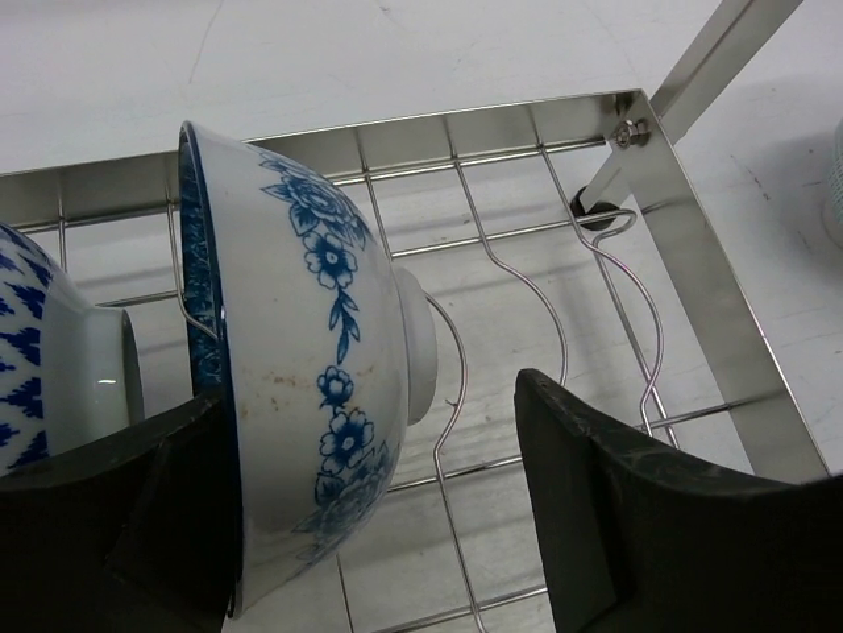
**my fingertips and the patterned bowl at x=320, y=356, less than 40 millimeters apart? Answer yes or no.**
No.

